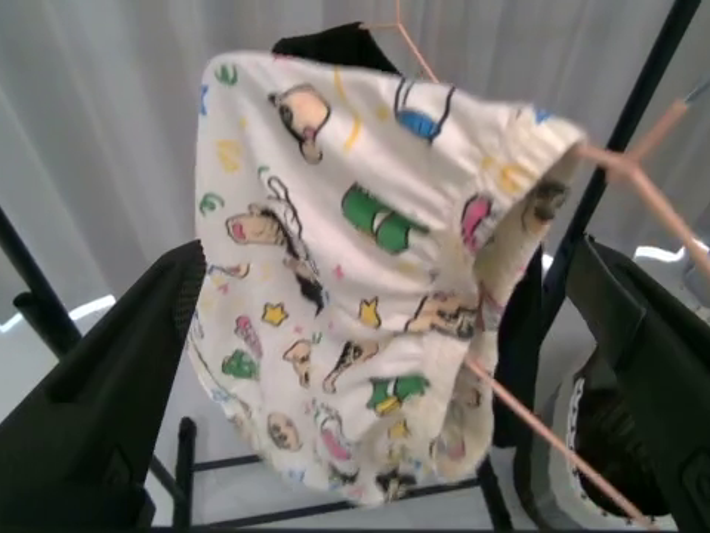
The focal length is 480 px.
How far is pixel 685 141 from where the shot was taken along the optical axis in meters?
1.422

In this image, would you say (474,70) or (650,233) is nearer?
(474,70)

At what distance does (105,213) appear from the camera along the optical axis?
123.0 centimetres

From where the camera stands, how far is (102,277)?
1.369 m

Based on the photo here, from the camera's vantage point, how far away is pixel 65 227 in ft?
4.037

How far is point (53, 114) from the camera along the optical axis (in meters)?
1.015

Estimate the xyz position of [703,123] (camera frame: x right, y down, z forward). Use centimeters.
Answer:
(100.2, -41.1, 138.0)

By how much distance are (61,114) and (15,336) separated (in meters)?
0.746

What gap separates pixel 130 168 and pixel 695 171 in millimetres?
1655

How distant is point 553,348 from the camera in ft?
4.649

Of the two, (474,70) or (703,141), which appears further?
(703,141)

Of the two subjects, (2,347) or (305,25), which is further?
(2,347)

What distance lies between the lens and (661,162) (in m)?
1.457

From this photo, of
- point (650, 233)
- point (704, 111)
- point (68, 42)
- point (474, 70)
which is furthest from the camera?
point (650, 233)

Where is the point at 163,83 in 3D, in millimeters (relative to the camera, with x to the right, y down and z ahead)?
(-411, -393, 1029)

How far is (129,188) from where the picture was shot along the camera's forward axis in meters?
1.210

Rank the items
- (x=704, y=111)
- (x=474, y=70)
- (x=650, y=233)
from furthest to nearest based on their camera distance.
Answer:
(x=650, y=233)
(x=704, y=111)
(x=474, y=70)

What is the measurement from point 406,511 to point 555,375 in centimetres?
57.2

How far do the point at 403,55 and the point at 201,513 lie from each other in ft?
3.735

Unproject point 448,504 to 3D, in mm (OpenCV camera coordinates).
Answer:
(226, 569, 1146)

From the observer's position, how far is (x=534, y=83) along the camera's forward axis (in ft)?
3.868

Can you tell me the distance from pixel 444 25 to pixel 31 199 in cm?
105.2

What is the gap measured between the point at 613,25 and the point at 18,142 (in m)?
1.370
